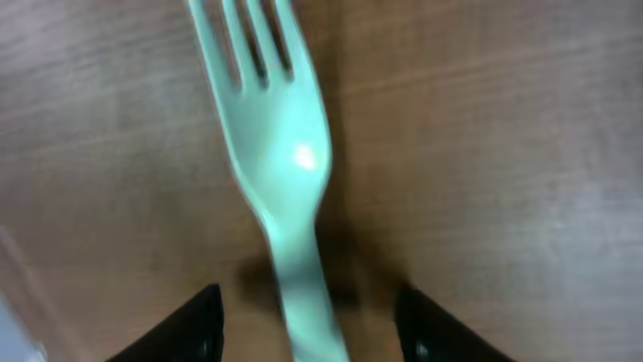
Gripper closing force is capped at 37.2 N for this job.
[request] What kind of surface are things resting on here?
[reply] Brown wood-look surface
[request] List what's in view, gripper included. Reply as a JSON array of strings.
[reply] ["pale mint fork", "brown wood-look surface", "dark gripper fingertips", "blurry pale object at the lower left edge"]
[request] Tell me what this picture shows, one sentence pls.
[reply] A close-up, slightly blurry view of a pale mint fork lying on a brown wood-look surface, with two dark gripper fingertips at the bottom edge.
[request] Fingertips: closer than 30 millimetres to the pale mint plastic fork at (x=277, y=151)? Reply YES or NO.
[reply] NO
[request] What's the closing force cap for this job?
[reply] 37.2 N
